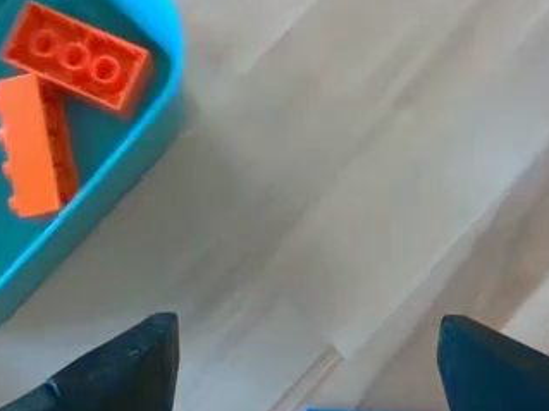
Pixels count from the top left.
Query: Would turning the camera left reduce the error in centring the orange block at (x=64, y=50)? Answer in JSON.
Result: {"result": "yes"}
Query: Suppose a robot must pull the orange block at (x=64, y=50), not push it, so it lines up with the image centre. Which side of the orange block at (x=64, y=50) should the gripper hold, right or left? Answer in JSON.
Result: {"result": "right"}
